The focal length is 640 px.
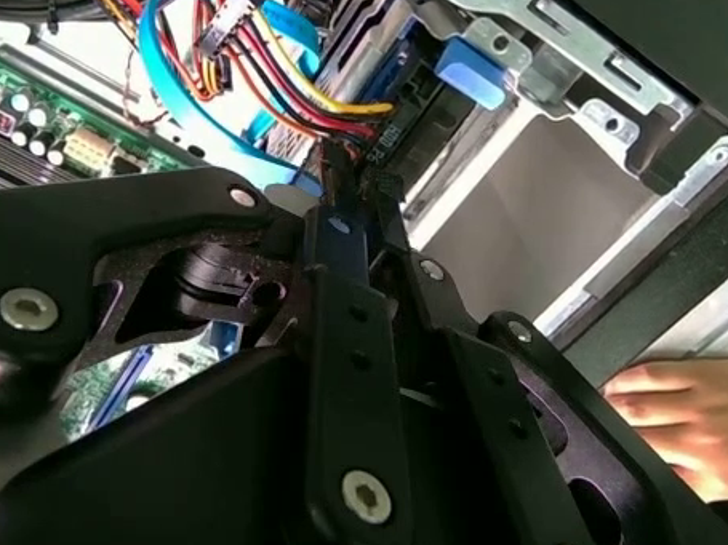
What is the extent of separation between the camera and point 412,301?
0.117 m

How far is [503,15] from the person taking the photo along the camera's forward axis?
0.463 ft

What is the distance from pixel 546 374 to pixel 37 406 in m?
0.083

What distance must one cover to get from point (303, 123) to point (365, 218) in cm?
3.6

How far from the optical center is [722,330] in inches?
16.14

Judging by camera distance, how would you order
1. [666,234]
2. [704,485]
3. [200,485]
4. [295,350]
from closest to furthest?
[200,485] → [295,350] → [666,234] → [704,485]

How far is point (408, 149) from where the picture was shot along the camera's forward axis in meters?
0.162

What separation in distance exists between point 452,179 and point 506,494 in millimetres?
108

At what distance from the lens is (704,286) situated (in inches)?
6.57

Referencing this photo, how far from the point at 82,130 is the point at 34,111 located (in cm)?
2.2

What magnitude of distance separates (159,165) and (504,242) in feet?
0.557

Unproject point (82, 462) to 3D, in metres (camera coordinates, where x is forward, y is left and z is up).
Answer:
(0.061, 0.027, -0.019)

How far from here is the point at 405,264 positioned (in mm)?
126

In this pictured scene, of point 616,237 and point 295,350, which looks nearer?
point 295,350

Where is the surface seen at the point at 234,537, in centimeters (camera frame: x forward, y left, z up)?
(6.2, 1.3, -2.6)

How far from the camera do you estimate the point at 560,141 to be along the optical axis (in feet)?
0.812

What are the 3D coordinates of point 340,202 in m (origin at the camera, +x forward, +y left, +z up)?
(0.131, 0.005, 0.015)

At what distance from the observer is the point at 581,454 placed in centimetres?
10.6

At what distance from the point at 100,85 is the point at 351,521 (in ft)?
0.919

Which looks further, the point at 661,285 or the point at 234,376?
the point at 661,285

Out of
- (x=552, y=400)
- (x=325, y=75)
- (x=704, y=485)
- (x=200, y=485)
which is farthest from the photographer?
(x=704, y=485)

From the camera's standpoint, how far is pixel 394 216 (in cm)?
14.0

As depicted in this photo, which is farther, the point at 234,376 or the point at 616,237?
the point at 616,237
